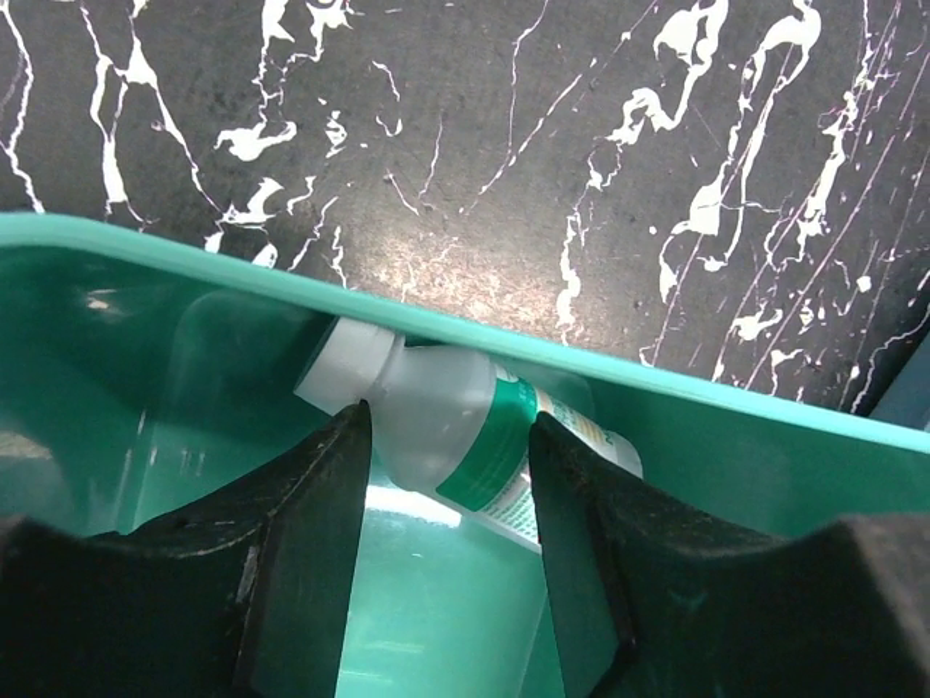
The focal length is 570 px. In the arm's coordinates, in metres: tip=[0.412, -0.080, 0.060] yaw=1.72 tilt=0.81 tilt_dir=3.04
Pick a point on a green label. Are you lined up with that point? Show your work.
Green label: at (491, 461)
Spot straight below the gripper: (447, 425)
Offset right in the picture ≈ 0.009 m
Offset up in the picture ≈ -0.007 m
Picture right, in the arm's axes = (cos(yaw), sin(yaw)) = (cos(1.72), sin(1.72)) = (-0.149, 0.989)
Picture up, in the arm's axes = (-sin(yaw), cos(yaw)) = (-0.989, -0.149)
Move = offset right * picture right + offset up * picture up = 0.009 * (-0.149, 0.989) + (-0.007) * (-0.989, -0.149) = (0.006, 0.010) m
Target = tip + move = (0.412, -0.080) + (0.006, 0.010) = (0.418, -0.070) m
Length of the move = sqrt(0.006^2 + 0.010^2) = 0.012 m
Lined up (within 0.02 m)? 0.012 < 0.02, so yes
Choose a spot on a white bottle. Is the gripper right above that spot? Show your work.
White bottle: at (454, 415)
Spot straight below the gripper: (447, 425)
Offset right in the picture ≈ 0.000 m
Offset up in the picture ≈ 0.004 m
Picture right, in the arm's axes = (cos(yaw), sin(yaw)) = (cos(1.72), sin(1.72)) = (-0.149, 0.989)
Picture up, in the arm's axes = (-sin(yaw), cos(yaw)) = (-0.989, -0.149)
Move = offset right * picture right + offset up * picture up = 0.000 * (-0.149, 0.989) + 0.004 * (-0.989, -0.149) = (-0.004, -0.001) m
Target = tip + move = (0.412, -0.080) + (-0.004, -0.001) = (0.408, -0.081) m
Length of the move = sqrt((-0.004)^2 + (-0.001)^2) = 0.004 m
Lined up (within 0.02 m)? 0.004 < 0.02, so yes
